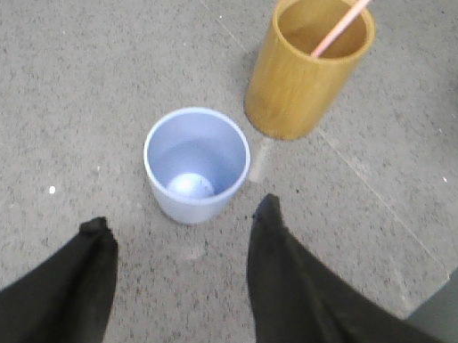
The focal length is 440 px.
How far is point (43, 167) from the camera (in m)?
0.42
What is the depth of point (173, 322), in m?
0.37
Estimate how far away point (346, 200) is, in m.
0.42
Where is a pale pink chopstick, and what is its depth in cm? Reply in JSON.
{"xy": [324, 45], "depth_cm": 37.4}
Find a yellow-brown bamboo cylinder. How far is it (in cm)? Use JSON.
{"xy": [294, 86], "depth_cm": 36.3}
